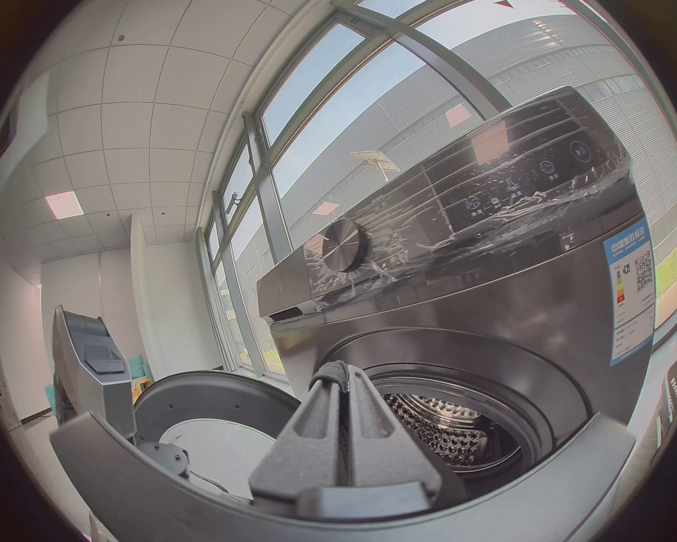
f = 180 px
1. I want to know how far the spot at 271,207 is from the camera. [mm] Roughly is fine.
About 1406 millimeters.
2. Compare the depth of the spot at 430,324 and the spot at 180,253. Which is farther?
The spot at 180,253.
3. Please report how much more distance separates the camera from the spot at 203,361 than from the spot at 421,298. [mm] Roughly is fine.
About 2563 millimeters.
